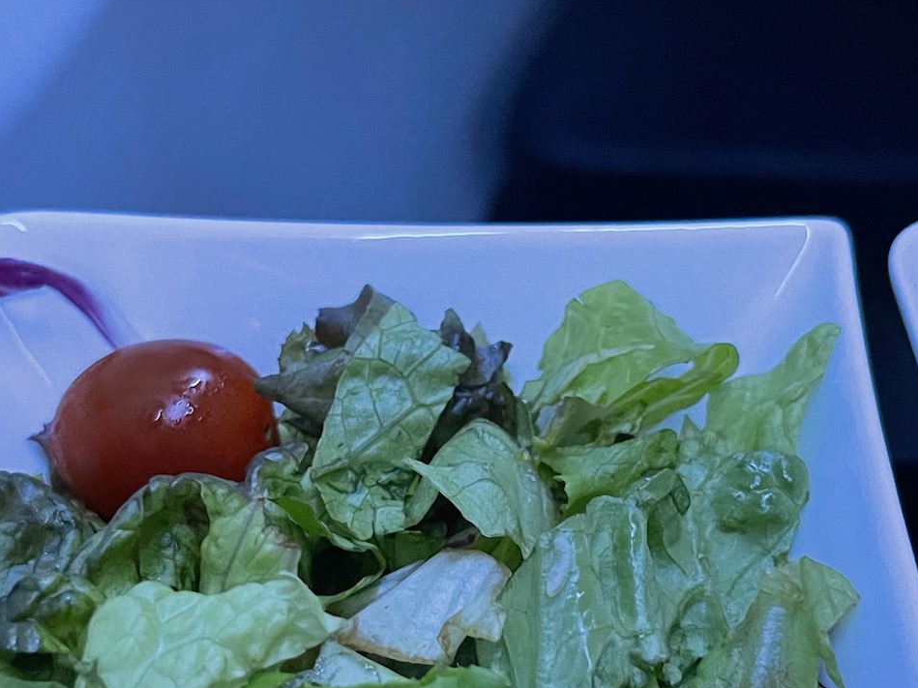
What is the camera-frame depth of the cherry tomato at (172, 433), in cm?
16.3
